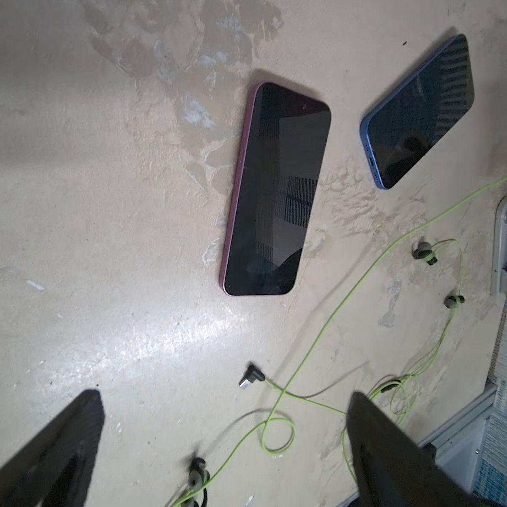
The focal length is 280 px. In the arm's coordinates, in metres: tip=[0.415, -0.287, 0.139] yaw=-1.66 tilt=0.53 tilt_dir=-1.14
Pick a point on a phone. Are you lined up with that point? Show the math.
Phone: pixel (286, 129)
Where the gripper would land: (154, 291)
Error right in the picture ≈ 0.097 m
Error up in the picture ≈ 0.103 m
Picture right, in the arm's axes = (cos(yaw), sin(yaw)) = (cos(-1.66), sin(-1.66)) = (-0.089, -0.996)
Picture up, in the arm's axes = (-sin(yaw), cos(yaw)) = (0.996, -0.089)
Move = error right × picture right + error up × picture up = 0.097 × (-0.089, -0.996) + 0.103 × (0.996, -0.089) = (0.094, -0.106) m
New position = tip + move = (0.415, -0.287) + (0.094, -0.106) = (0.509, -0.393) m
Length of the move = √(0.094² + (-0.106)²) = 0.142 m
Lined up (within 0.02 m)? 0.142 ≥ 0.02, so no
